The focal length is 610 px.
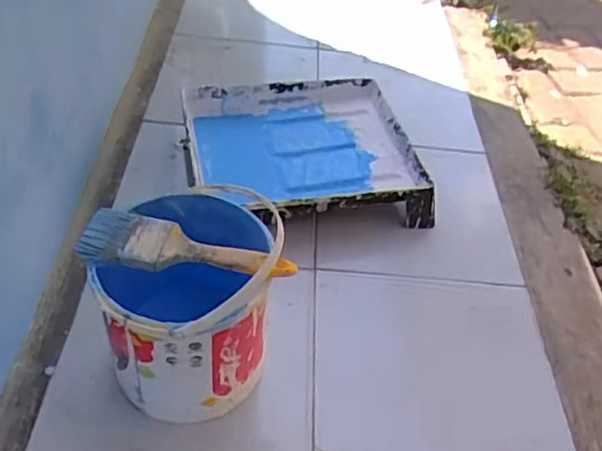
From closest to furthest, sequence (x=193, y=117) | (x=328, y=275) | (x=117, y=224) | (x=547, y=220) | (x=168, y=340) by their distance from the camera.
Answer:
(x=168, y=340) → (x=117, y=224) → (x=328, y=275) → (x=547, y=220) → (x=193, y=117)

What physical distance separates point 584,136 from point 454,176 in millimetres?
381

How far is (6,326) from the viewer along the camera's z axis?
0.72 metres

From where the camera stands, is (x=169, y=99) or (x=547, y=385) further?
(x=169, y=99)

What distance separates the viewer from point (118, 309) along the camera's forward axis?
0.56 m

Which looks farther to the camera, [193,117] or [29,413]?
[193,117]

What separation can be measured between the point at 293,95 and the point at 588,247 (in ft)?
1.80

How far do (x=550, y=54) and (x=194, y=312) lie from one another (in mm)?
1213

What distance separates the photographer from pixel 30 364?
2.330 ft

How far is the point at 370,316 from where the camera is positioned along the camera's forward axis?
79.4 cm

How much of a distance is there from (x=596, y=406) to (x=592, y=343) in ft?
0.31

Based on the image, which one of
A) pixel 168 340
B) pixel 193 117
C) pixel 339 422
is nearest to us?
pixel 168 340

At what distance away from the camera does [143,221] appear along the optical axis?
61.4 centimetres

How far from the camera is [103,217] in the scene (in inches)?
24.15

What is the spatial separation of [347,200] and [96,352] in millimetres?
387

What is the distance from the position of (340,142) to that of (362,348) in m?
0.37

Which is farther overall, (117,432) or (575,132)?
(575,132)

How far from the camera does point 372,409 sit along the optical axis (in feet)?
2.38

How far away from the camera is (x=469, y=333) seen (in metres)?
0.80

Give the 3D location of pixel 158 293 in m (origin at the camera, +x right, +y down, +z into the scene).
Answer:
(-0.131, 0.063, 0.562)

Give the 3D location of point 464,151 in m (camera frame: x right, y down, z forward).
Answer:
(0.284, -0.129, 1.060)

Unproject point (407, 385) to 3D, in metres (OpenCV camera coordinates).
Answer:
(0.132, 0.197, 0.750)

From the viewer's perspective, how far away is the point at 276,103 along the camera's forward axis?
1.06 metres
